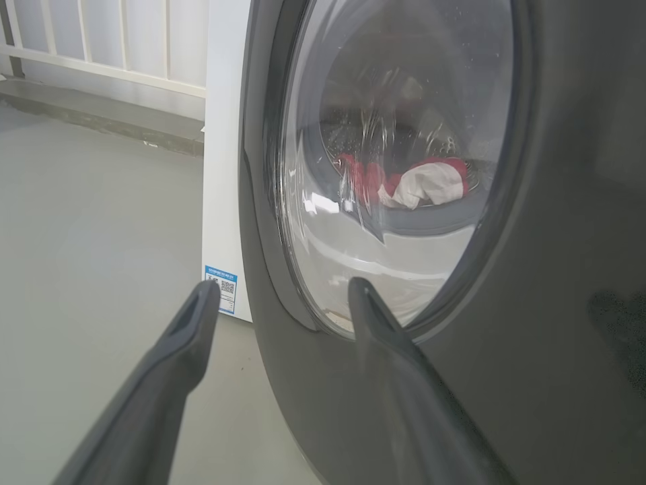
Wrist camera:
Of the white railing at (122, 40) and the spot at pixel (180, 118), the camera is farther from the spot at pixel (180, 118).
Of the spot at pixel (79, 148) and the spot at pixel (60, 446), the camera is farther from the spot at pixel (79, 148).
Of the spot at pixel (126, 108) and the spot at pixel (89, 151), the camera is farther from the spot at pixel (126, 108).
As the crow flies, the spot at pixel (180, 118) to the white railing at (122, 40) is 29.3 cm.
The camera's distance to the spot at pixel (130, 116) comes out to 109.1 cm.
